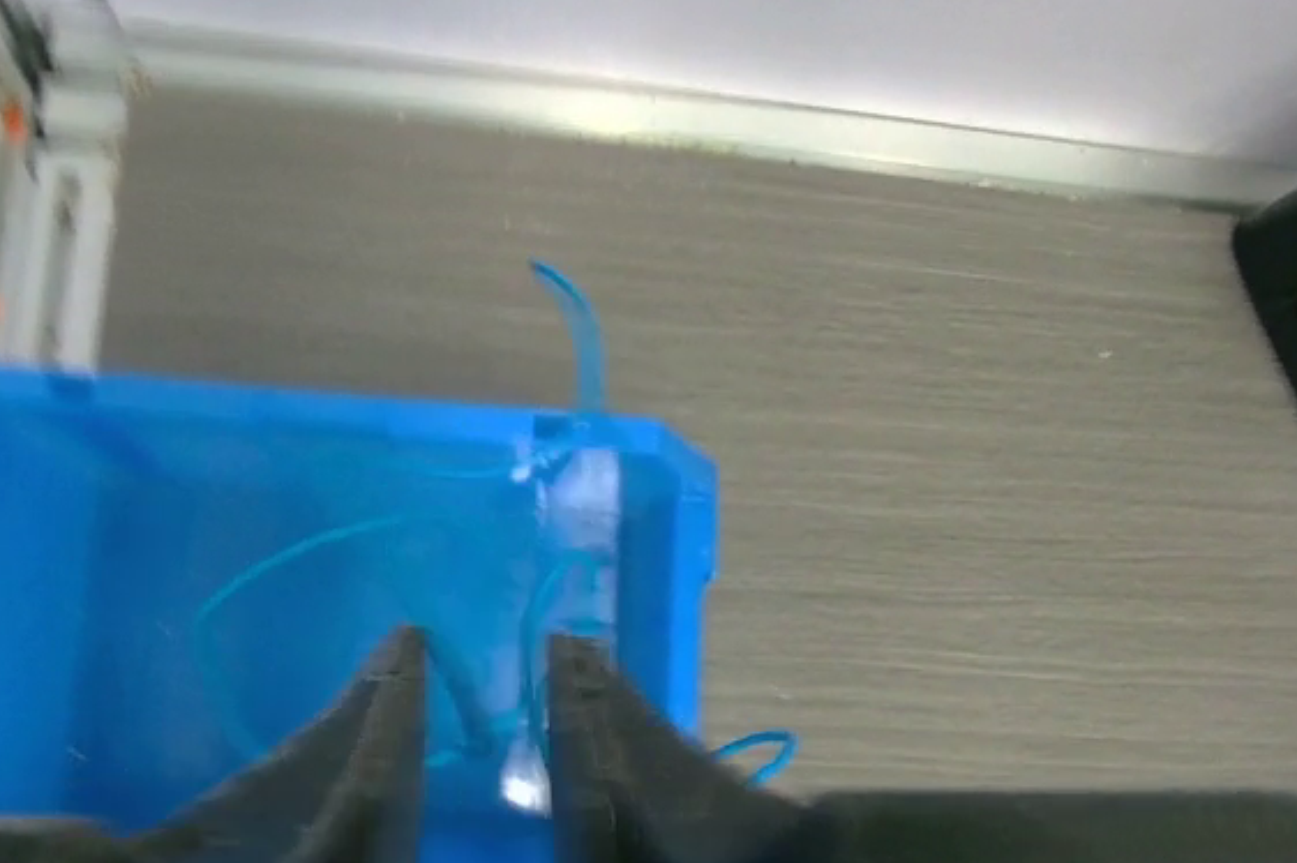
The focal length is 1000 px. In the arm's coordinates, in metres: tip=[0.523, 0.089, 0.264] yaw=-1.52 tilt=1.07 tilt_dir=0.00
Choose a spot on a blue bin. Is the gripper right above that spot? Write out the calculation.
Blue bin: pixel (125, 651)
Spot straight below the gripper: (449, 694)
Error right in the picture ~ -0.121 m
Error up in the picture ~ 0.015 m
Picture right, in the arm's axes = (cos(yaw), sin(yaw)) = (cos(-1.52), sin(-1.52)) = (0.051, -0.999)
Picture up, in the arm's axes = (-sin(yaw), cos(yaw)) = (0.999, 0.051)
Move = error right * picture right + error up * picture up = -0.121 * (0.051, -0.999) + 0.015 * (0.999, 0.051) = (0.009, 0.122) m
New position = tip + move = (0.523, 0.089) + (0.009, 0.122) = (0.532, 0.211) m
Length of the move = sqrt(0.009**2 + 0.122**2) = 0.122 m
Lined up (within 0.02 m)? 0.122 >= 0.02, so no
